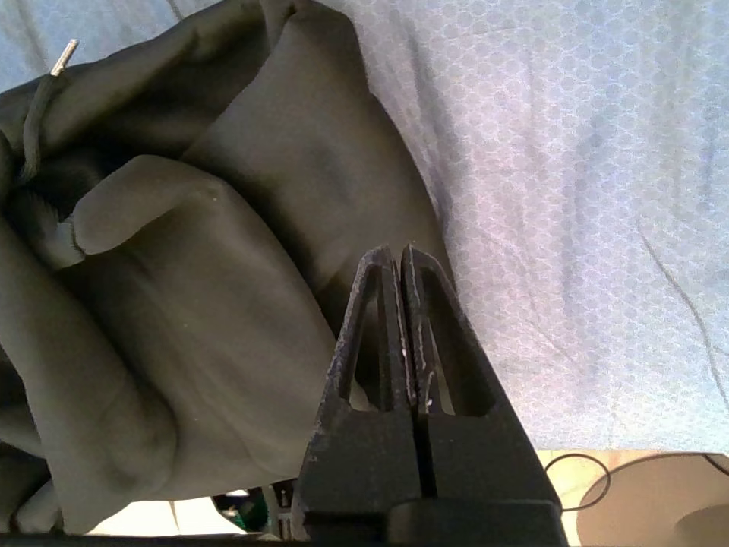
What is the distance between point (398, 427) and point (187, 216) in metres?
0.180

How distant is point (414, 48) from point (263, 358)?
0.168m

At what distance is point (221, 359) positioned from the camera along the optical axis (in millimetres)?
258

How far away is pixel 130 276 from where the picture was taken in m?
0.255

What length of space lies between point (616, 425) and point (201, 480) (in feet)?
0.840

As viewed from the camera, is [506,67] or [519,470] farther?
[506,67]

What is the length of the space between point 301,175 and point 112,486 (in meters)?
0.199

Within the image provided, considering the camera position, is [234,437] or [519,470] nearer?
[519,470]

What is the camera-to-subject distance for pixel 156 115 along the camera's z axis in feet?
0.745

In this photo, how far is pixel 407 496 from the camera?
7.1 cm

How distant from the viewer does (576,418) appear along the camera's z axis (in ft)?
0.985

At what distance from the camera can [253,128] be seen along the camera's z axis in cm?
21.3

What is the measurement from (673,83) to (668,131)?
0.020 meters

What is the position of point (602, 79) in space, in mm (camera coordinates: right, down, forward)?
(107, -87, 221)

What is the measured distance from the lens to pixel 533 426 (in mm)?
309

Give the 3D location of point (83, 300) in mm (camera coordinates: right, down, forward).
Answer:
(-150, 14, 258)

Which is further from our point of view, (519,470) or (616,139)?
(616,139)

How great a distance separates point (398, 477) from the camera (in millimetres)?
73

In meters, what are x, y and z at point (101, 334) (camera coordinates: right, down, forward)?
(-0.136, 0.032, 0.250)

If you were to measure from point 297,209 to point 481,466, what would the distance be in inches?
6.73

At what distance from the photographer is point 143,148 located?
0.233 metres
